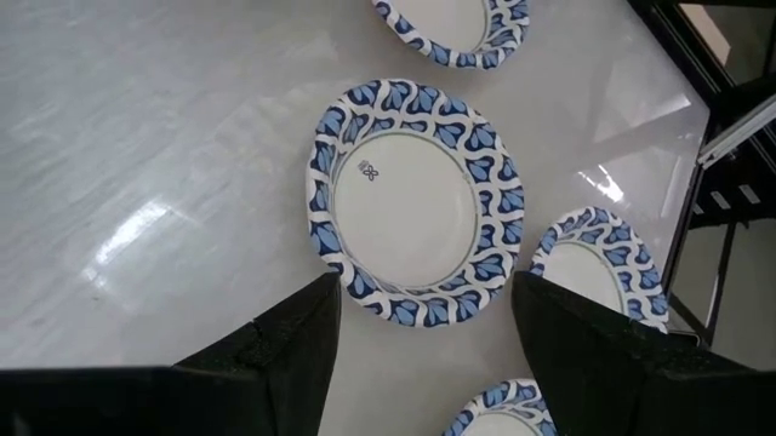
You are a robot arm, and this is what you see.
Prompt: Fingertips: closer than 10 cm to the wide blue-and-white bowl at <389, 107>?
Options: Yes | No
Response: No

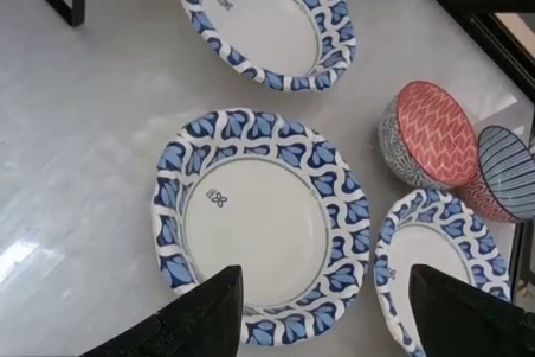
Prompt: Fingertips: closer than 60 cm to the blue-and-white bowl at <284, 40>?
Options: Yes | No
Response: Yes

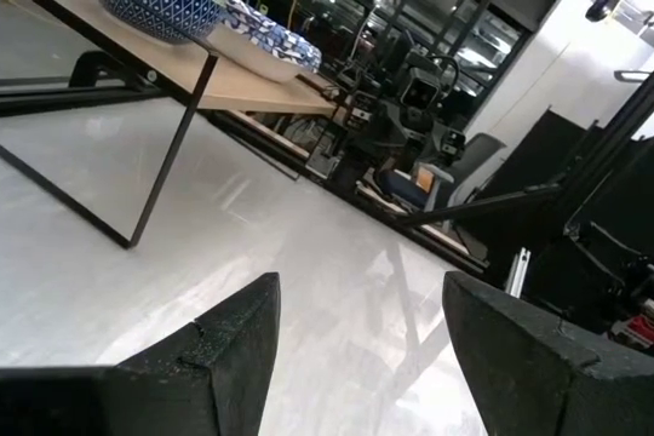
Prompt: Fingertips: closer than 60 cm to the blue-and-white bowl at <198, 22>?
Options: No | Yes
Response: Yes

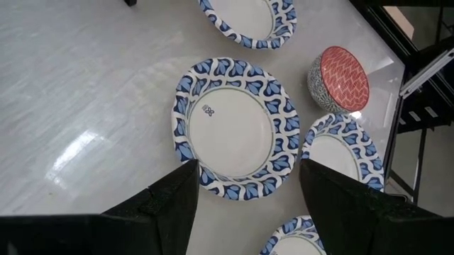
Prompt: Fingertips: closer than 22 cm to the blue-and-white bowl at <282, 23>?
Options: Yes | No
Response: No

